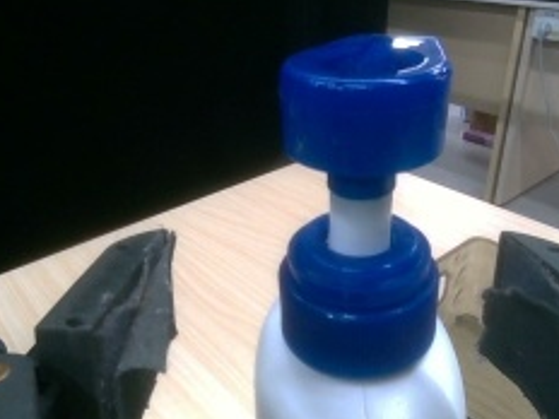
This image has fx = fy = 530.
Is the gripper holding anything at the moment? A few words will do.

No, nothing

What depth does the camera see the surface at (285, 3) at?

Estimated at 1512 millimetres.

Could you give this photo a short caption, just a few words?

Pump bottle between gripper fingers

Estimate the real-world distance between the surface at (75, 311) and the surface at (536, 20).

Estimated: 1726 millimetres.

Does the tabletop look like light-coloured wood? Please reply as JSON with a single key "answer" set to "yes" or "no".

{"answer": "yes"}

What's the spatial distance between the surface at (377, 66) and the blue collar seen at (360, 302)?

roughly 45 millimetres

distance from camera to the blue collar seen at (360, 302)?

Its depth is about 103 millimetres.

